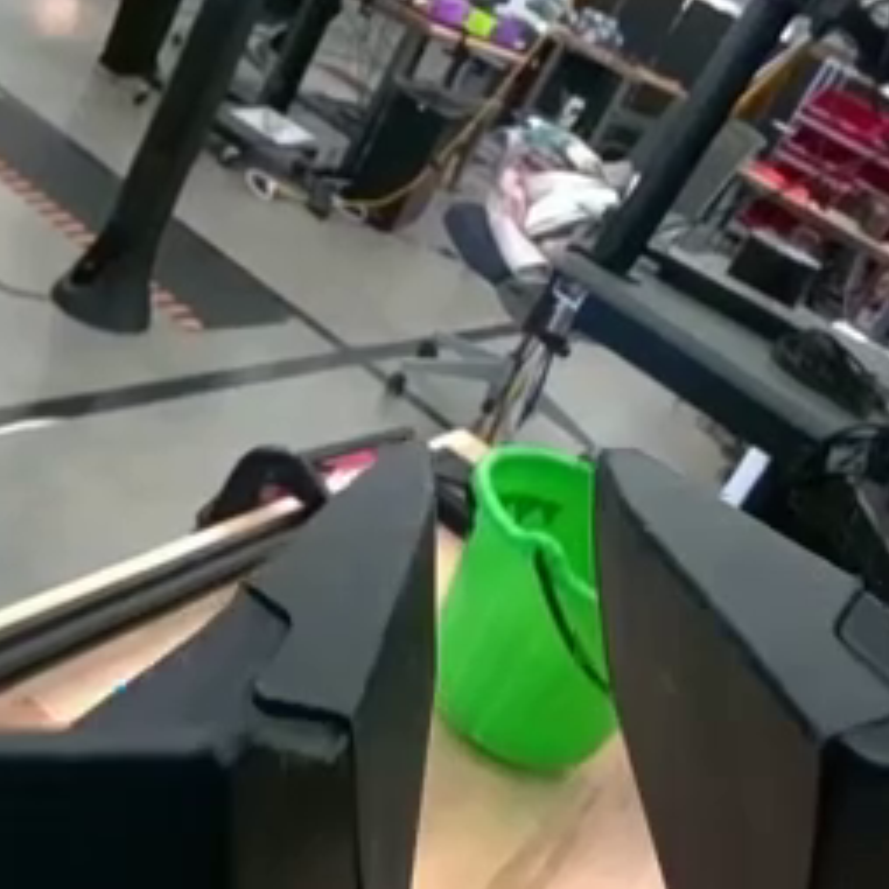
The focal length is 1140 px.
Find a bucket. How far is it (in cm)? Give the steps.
Location: (526, 705)
Edge pixels: (526, 446), (526, 768)
Apparent size = 768 - 446 = 322 px
Real size ≈ 18.2 cm
Distance = focal length · real size / apparent size = 1140 · 18.2 / 322 = 64.4 cm
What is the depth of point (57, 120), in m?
4.084
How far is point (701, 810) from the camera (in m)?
0.074
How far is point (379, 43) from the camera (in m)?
5.683
